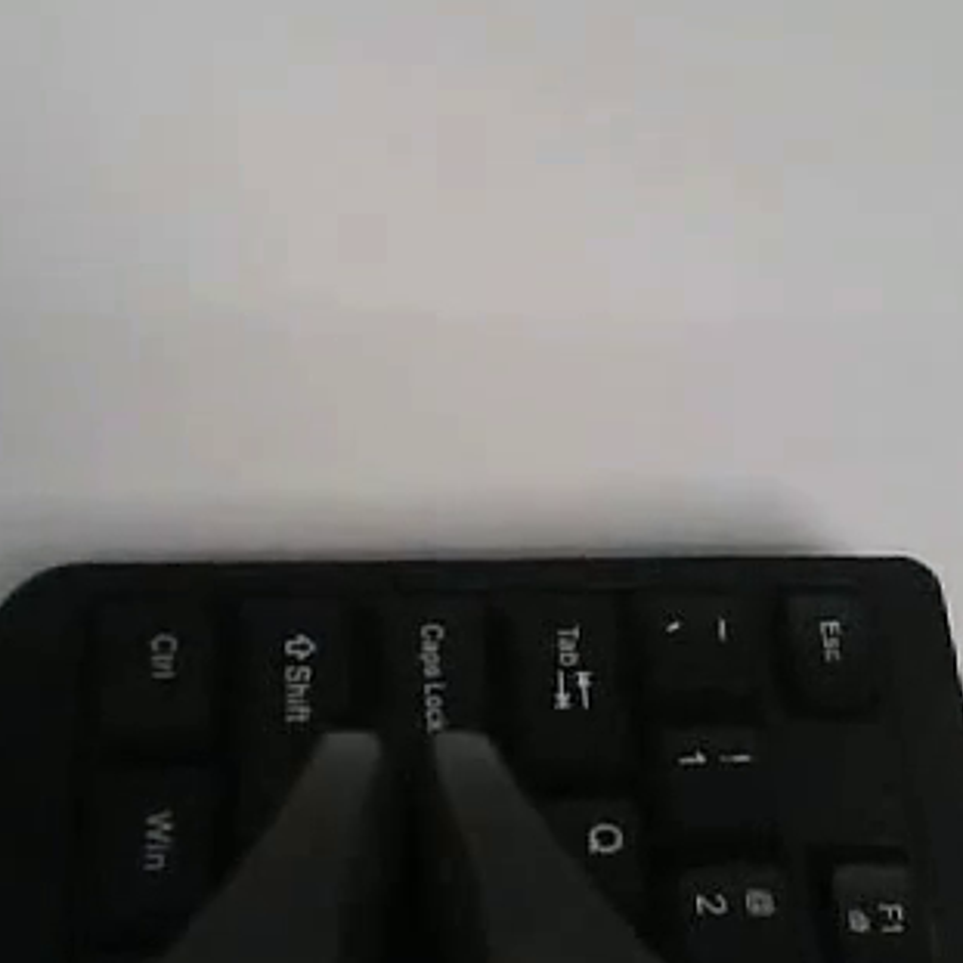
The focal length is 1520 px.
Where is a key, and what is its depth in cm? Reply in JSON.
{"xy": [156, 645], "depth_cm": 20.9}
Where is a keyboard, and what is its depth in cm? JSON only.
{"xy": [735, 732], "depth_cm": 20.9}
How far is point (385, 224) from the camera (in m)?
0.262
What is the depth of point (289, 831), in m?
0.097
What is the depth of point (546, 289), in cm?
26.0
